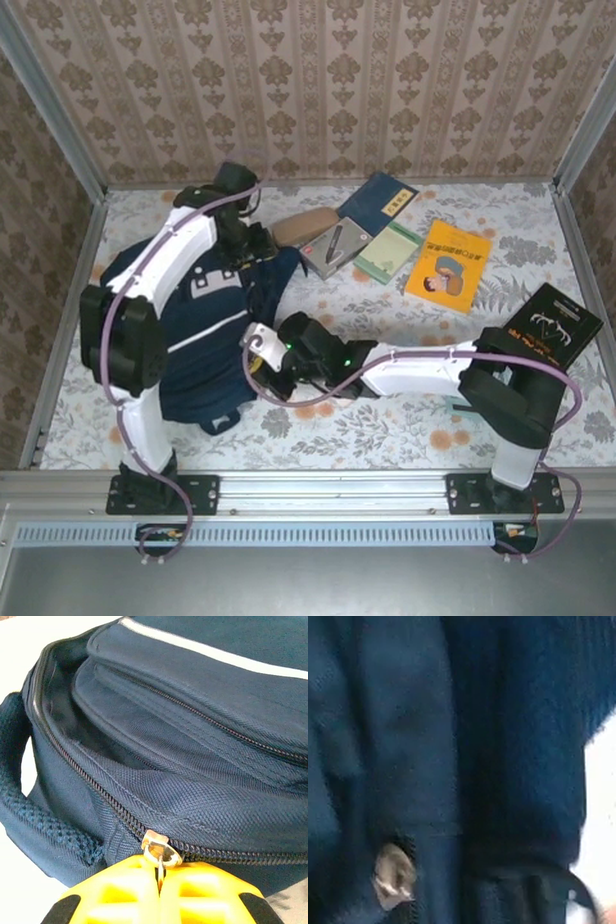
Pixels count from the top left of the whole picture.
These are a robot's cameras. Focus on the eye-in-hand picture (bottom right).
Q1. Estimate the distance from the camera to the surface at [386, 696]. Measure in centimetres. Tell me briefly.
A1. The depth is 15.5 cm.

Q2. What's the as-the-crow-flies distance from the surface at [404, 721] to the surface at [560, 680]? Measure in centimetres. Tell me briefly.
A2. Approximately 4.3 cm.

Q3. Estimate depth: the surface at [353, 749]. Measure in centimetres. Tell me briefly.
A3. Its depth is about 16.0 cm.

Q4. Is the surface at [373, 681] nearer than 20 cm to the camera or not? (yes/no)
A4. Yes

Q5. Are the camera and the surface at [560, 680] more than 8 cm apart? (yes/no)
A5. Yes

